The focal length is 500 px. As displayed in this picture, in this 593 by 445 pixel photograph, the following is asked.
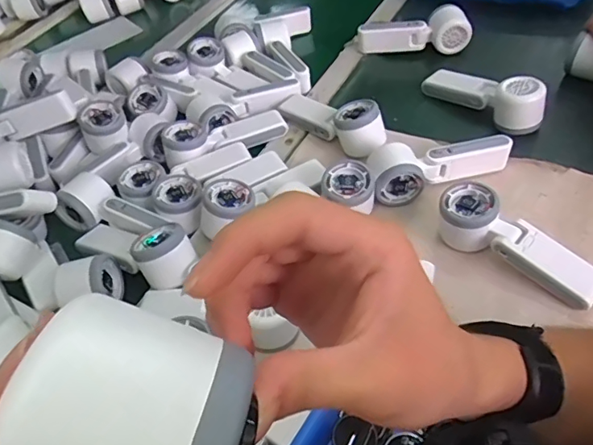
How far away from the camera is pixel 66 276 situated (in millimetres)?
509

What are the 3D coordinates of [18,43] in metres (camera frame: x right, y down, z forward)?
(-0.570, -0.368, 1.022)

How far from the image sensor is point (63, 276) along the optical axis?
0.51 m

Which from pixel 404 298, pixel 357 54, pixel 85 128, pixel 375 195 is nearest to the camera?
pixel 404 298

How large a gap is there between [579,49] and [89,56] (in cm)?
73.0

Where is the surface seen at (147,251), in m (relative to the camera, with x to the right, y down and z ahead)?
(-0.152, 0.030, 0.507)

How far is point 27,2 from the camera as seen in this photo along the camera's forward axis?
1.04m

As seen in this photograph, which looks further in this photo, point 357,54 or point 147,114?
point 357,54

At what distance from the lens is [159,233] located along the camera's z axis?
0.53 m

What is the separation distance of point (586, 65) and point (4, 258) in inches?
29.46

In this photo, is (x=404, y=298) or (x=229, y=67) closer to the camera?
(x=404, y=298)

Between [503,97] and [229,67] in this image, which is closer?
[503,97]

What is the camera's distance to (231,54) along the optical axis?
78.5 centimetres

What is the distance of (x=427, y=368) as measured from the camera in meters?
0.19

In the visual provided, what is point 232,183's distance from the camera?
564mm

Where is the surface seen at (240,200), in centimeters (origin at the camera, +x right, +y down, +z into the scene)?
(-6.2, -2.5, 55.3)

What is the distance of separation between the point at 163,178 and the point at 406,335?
473 mm

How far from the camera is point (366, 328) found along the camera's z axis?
0.18 meters

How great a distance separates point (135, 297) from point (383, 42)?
0.52m

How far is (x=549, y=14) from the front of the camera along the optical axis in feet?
2.59

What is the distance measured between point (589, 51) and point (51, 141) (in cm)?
73.8

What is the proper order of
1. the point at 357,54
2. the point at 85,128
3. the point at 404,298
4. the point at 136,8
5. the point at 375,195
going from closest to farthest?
the point at 404,298
the point at 375,195
the point at 85,128
the point at 357,54
the point at 136,8

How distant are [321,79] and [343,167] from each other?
27.2 cm
